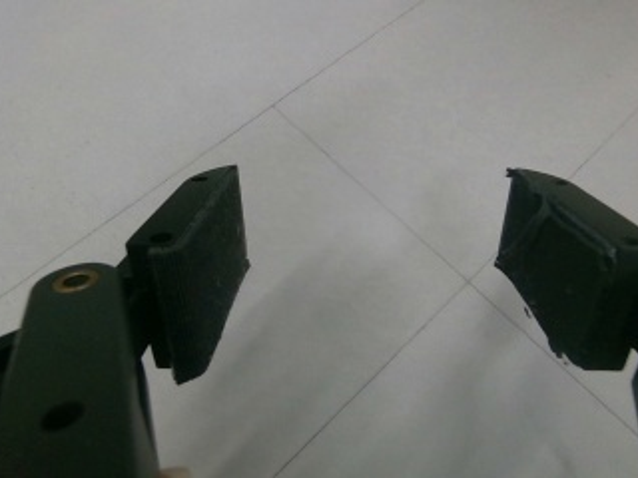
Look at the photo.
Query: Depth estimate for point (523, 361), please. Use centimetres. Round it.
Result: 12 centimetres
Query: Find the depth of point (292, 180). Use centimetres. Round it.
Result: 15 centimetres
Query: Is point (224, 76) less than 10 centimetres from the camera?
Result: no
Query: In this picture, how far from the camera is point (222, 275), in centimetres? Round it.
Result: 10 centimetres
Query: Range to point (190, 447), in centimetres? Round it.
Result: 11 centimetres
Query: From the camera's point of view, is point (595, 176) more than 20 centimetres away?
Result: no
